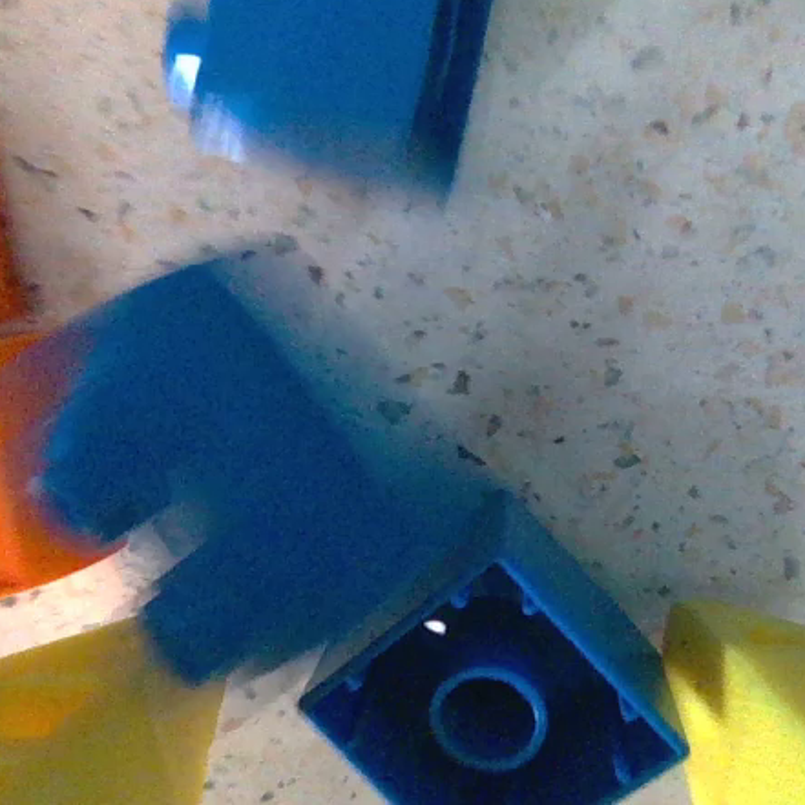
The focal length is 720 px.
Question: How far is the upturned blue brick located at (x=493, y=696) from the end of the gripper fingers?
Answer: 1.0 centimetres

